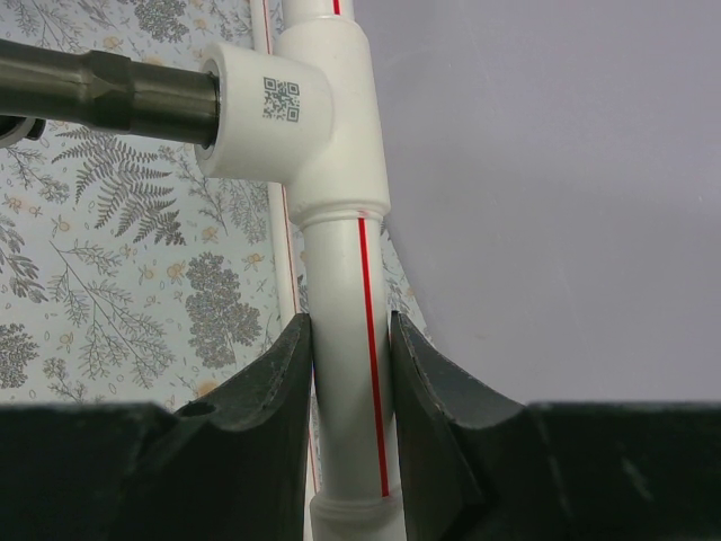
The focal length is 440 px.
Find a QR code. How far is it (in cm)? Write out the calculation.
Location: (282, 106)
Endpoints: (280, 119), (282, 81)
Span in the image = sqrt((282 - 280)**2 + (119 - 81)**2) = 38 px
True span ~ 1.1 cm
Distance from the camera = focal length * true span / span in the image = 440 * 1.1 / 38 = 12.7 cm
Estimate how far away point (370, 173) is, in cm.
13.4
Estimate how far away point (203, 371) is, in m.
0.482
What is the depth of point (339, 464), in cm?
12.9
